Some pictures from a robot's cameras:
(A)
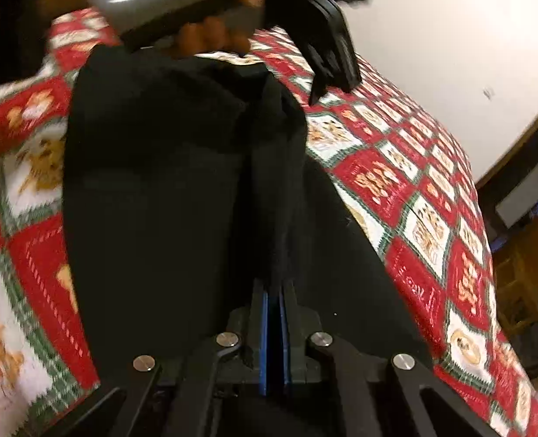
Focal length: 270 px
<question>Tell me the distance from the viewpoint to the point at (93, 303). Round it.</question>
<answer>11 centimetres.</answer>
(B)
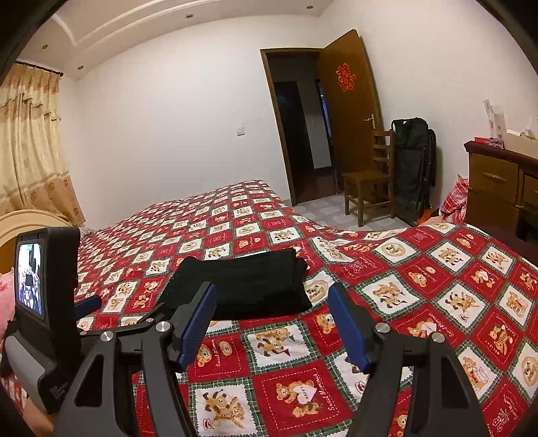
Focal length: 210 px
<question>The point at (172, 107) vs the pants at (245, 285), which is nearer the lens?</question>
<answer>The pants at (245, 285).</answer>
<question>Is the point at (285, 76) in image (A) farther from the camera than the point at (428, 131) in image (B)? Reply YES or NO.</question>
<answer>NO.</answer>
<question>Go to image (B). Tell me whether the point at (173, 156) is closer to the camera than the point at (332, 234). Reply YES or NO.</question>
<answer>NO.</answer>
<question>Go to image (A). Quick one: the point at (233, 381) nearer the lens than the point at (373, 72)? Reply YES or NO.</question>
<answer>YES.</answer>
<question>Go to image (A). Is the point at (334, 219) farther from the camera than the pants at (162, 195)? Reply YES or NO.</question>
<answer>YES.</answer>
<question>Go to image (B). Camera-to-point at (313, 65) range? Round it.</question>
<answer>337 centimetres.</answer>
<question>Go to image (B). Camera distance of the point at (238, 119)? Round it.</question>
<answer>214 centimetres.</answer>
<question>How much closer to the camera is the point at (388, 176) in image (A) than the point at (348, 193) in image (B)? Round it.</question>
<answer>165 centimetres.</answer>
